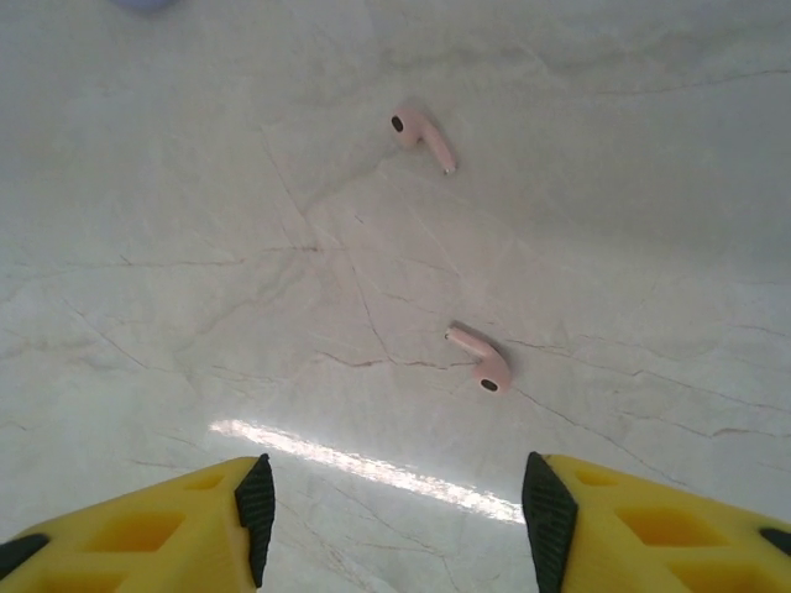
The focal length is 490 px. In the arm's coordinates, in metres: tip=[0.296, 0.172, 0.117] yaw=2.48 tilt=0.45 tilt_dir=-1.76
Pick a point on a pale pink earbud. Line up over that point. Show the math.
Pale pink earbud: at (492, 373)
Where the gripper would land: (453, 367)
Offset right in the picture ≈ 0.016 m
Offset up in the picture ≈ 0.001 m
Picture right, in the arm's axes = (cos(yaw), sin(yaw)) = (cos(2.48), sin(2.48)) = (-0.789, 0.614)
Picture up, in the arm's axes = (-sin(yaw), cos(yaw)) = (-0.614, -0.789)
Move = offset right × picture right + offset up × picture up = 0.016 × (-0.789, 0.614) + 0.001 × (-0.614, -0.789) = (-0.013, 0.009) m
New position = tip + move = (0.296, 0.172) + (-0.013, 0.009) = (0.283, 0.181) m
Length of the move = √((-0.013)² + 0.009²) = 0.016 m
Lined up to begin with (within 0.02 m)? 0.016 < 0.02, so yes
